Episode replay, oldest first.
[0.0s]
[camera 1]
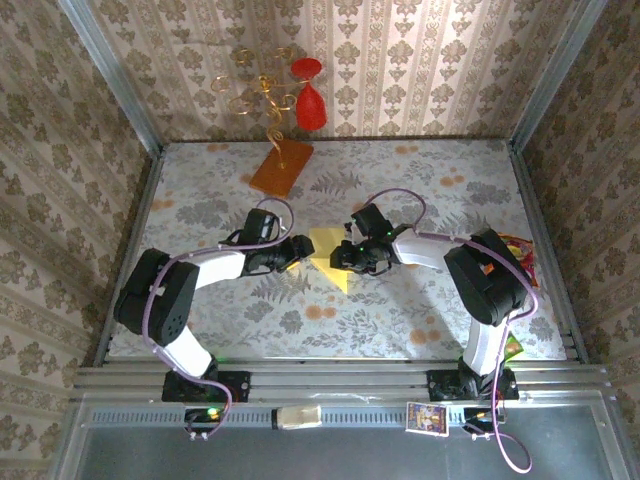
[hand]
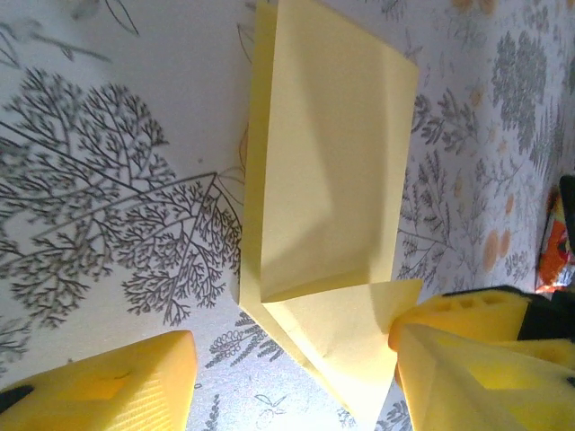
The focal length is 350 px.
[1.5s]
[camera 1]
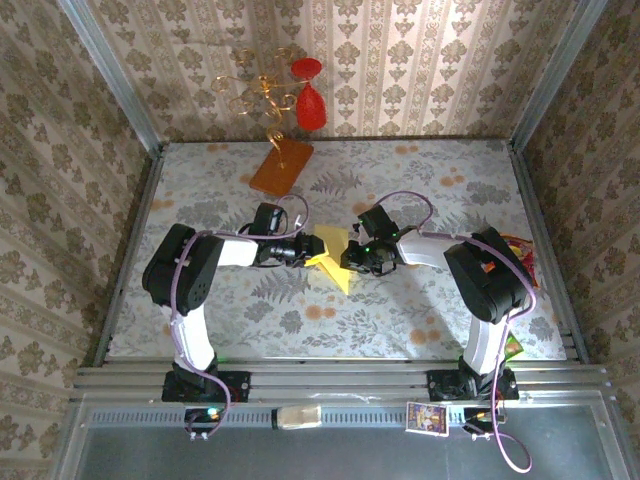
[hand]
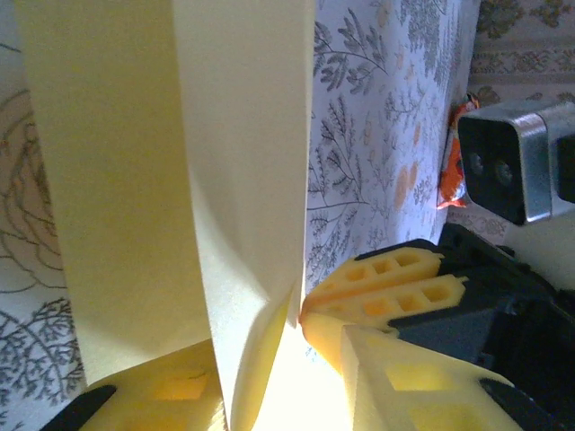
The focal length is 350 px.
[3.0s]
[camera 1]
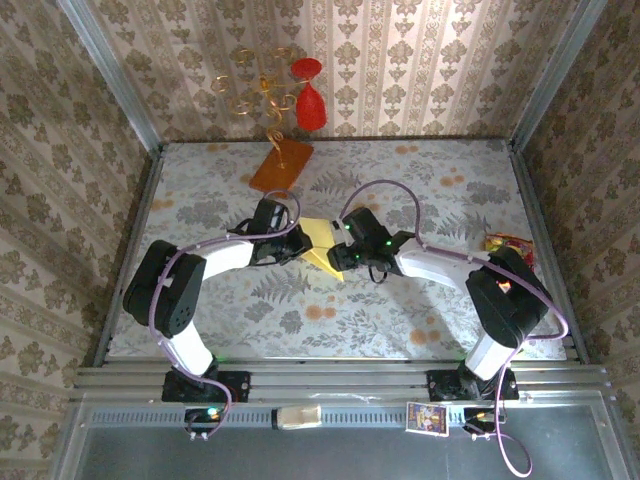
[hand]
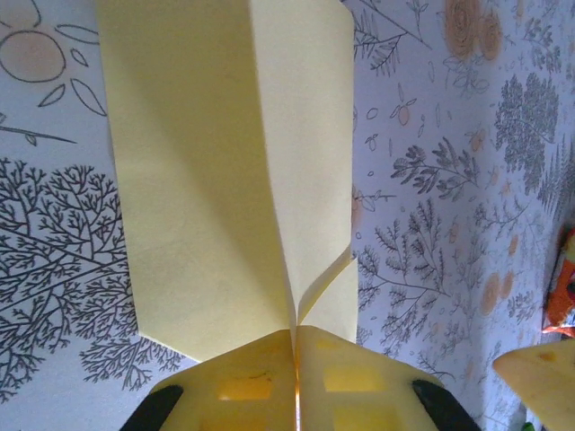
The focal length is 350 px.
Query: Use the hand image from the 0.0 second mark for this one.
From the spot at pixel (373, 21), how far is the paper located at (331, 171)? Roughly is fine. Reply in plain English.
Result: About 7 centimeters apart.
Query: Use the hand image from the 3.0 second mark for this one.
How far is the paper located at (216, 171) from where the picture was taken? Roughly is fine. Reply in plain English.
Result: I'd say 11 centimeters.
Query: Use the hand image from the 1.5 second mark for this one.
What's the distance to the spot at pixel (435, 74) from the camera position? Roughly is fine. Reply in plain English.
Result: Its depth is about 33 centimeters.
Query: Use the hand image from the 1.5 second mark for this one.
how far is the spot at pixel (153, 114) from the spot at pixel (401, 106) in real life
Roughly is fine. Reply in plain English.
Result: My estimate is 21 centimeters.
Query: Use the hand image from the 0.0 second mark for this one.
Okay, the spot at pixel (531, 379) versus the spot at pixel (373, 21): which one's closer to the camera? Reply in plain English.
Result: The spot at pixel (531, 379) is closest.
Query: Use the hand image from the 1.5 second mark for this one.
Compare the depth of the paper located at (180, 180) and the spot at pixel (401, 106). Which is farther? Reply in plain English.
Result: Probably the spot at pixel (401, 106).
